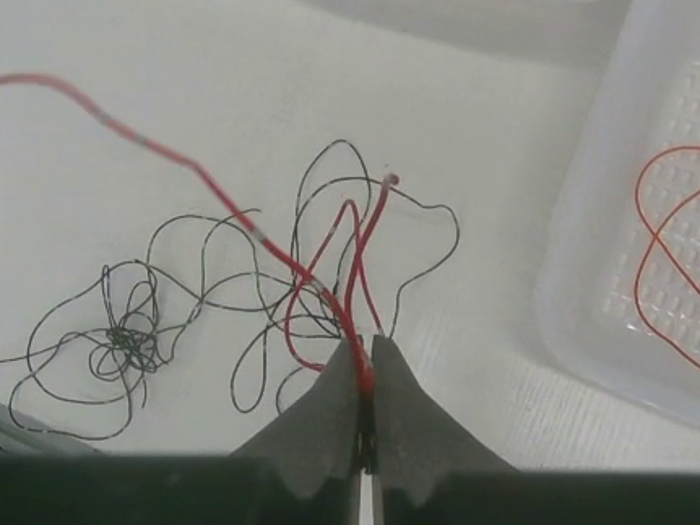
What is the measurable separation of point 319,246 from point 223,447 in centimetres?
15.3

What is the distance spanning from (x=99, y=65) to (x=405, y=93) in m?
0.244

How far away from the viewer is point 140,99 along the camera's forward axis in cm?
49.3

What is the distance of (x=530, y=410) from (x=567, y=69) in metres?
0.232

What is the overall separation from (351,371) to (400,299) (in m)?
0.312

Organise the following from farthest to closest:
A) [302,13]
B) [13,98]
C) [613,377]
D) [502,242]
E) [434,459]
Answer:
[13,98] > [302,13] > [502,242] > [613,377] > [434,459]

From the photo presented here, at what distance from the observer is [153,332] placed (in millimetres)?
456

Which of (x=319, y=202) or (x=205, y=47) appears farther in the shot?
(x=205, y=47)

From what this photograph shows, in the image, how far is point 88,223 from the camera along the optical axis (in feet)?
1.583

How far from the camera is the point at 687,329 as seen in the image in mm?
382

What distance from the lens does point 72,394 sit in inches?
18.15

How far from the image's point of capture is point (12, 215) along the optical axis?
19.60 inches

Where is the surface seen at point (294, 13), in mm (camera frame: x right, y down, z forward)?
(-41, -186, 481)

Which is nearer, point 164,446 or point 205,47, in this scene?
point 164,446

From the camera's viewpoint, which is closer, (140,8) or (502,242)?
(502,242)

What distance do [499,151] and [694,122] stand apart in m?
0.125

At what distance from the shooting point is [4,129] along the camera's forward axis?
20.21 inches

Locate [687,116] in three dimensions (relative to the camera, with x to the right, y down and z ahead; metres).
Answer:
(0.220, -0.095, 0.406)

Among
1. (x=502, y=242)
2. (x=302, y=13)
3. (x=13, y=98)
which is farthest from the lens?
(x=13, y=98)

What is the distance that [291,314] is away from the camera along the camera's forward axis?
1.442 ft

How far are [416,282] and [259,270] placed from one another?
11.1 centimetres

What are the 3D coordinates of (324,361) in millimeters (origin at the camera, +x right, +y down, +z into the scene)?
(-17, 67, 429)

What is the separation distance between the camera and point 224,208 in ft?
1.518
